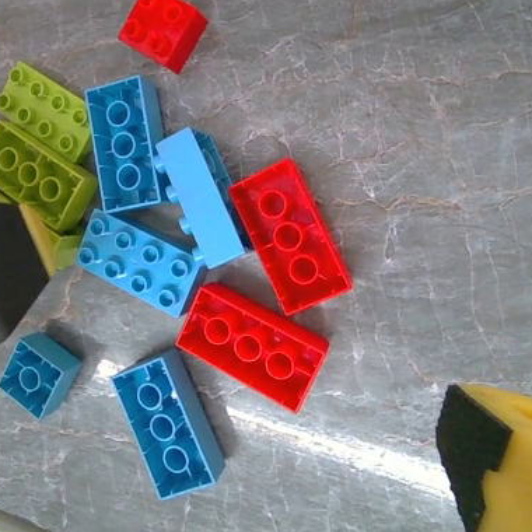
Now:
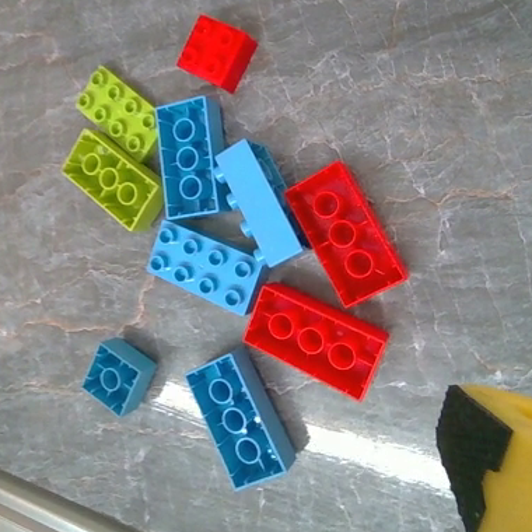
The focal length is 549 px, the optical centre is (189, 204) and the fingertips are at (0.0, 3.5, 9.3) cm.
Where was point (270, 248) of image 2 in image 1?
[210, 250]
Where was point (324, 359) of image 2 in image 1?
[260, 367]
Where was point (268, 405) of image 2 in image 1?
[198, 410]
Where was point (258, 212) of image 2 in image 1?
[199, 208]
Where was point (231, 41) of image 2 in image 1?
[179, 16]
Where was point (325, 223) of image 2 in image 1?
[270, 223]
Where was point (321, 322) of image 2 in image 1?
[259, 328]
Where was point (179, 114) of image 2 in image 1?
[112, 96]
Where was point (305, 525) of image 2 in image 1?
out of view
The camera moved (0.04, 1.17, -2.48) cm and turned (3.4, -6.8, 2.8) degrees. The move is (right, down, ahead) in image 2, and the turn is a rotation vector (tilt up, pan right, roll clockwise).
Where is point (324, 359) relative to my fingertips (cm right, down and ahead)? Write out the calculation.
In image 1: (260, 367)
Lens distortion: small
With the camera's turn undone = (260, 367) rotated by (-3.4, 6.8, -2.8) degrees = (339, 402)
Shift in y = 402 - 359 = 43 px
Pixels from centre = 402 - 204 = 198 px
Depth = (focal length * move down - pixels from centre * move ahead) / shift = (549 * 1.17 - 198 * (-2.48)) / 43 = (642.33 - (-491.04)) / 43 = 1133.37 / 43 = 26.4 cm
Right of the camera = (x - centre x) * depth / focal length = (324 - 189) * 26.4 / 549 = 6.5 cm
Down from the camera = (y - centre y) * depth / focal length = (359 - 204) * 26.4 / 549 = 7.5 cm
Offset = (right, down, depth) - fingertips = (6.5, 7.5, 26.4) - (0.0, 3.5, 9.3) = (6.5, 4.0, 17.1) cm
Would closing now pinch that exact spot? no
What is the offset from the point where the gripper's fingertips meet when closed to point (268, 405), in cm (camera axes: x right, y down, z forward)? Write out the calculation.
In image 1: (198, 410)
Lens distortion: small
With the camera's turn undone = (198, 410) rotated by (-3.4, 6.8, -2.8) degrees = (276, 448)
Shift in y = 448 - 405 = 43 px
Pixels from centre = 448 - 204 = 244 px
Depth = (focal length * move down - pixels from centre * move ahead) / shift = (549 * 1.17 - 244 * (-2.48)) / 43 = (642.33 - (-605.12)) / 43 = 1247.45 / 43 = 29.0 cm
Right of the camera = (x - centre x) * depth / focal length = (268 - 189) * 29.0 / 549 = 4.2 cm
Down from the camera = (y - centre y) * depth / focal length = (405 - 204) * 29.0 / 549 = 10.6 cm
Offset = (right, down, depth) - fingertips = (4.2, 10.6, 29.0) - (0.0, 3.5, 9.3) = (4.2, 7.1, 19.7) cm
Would closing now pinch that exact spot? no
